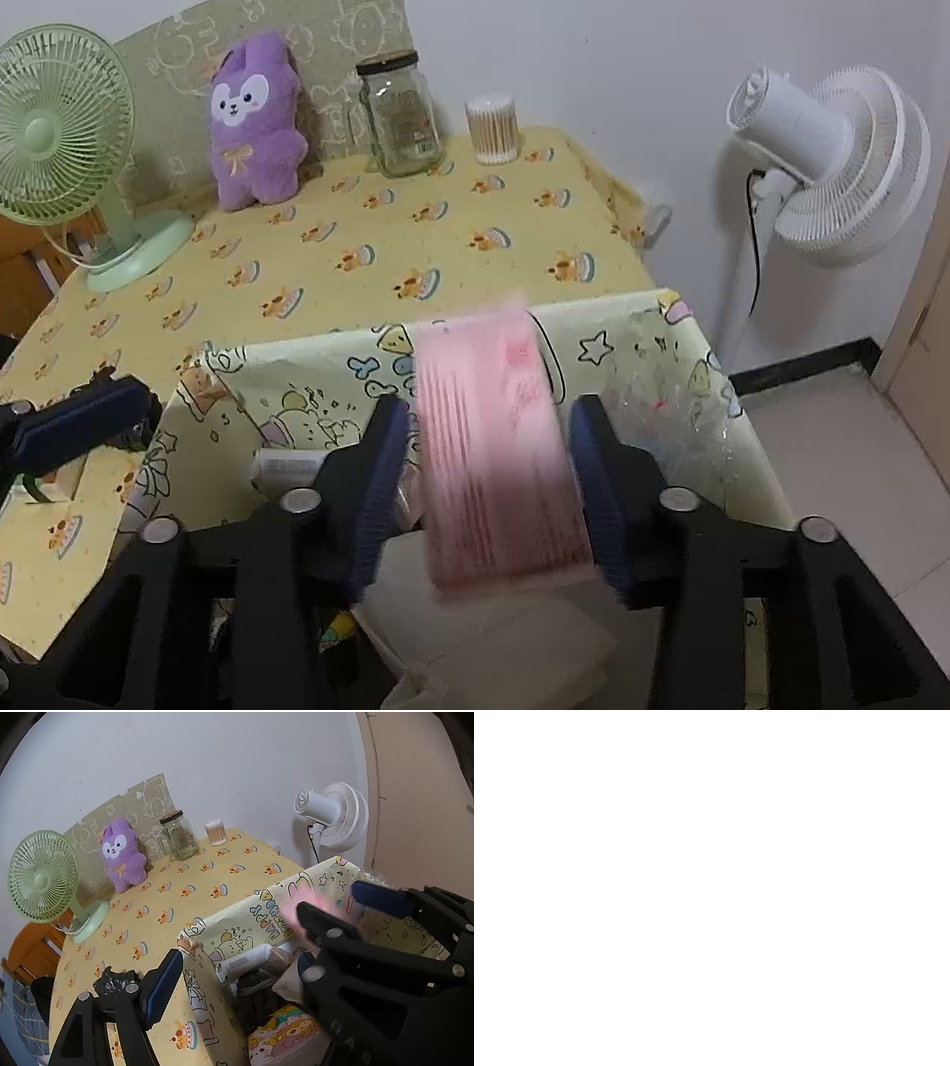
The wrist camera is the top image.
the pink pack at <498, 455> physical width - 36mm
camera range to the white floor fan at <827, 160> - 469mm
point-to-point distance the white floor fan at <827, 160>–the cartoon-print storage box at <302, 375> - 601mm
